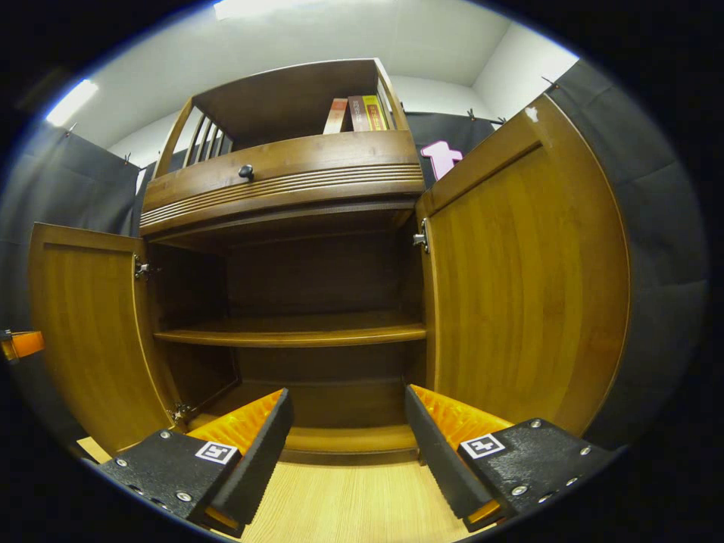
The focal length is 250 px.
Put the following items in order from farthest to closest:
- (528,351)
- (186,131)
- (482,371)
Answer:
1. (186,131)
2. (482,371)
3. (528,351)

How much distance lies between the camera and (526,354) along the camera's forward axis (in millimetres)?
154

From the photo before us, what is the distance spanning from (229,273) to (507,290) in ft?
2.699

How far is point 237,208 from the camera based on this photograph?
0.360m

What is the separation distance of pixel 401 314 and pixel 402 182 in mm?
351

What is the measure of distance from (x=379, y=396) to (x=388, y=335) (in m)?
0.457

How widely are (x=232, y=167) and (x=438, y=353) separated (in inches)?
20.24

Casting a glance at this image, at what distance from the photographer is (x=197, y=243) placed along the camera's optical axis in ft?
1.664

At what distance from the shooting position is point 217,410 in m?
0.519

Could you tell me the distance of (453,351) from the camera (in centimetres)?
30.0

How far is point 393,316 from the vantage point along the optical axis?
55.7 centimetres

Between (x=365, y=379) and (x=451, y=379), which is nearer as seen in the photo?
(x=451, y=379)

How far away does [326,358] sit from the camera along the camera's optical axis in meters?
0.805

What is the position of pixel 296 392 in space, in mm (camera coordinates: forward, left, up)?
(708, 214, -466)

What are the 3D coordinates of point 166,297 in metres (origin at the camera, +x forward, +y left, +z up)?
(0.452, 0.477, -0.069)

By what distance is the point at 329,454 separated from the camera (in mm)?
429

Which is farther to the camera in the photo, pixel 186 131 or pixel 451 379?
pixel 186 131

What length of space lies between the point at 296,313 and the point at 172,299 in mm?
404

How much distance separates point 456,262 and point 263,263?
0.658 m

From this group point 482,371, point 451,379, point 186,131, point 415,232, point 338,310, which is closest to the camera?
point 482,371

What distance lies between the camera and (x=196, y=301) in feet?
1.916

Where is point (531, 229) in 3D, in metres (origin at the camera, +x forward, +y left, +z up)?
(0.148, -0.128, 0.036)

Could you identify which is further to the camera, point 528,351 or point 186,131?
point 186,131
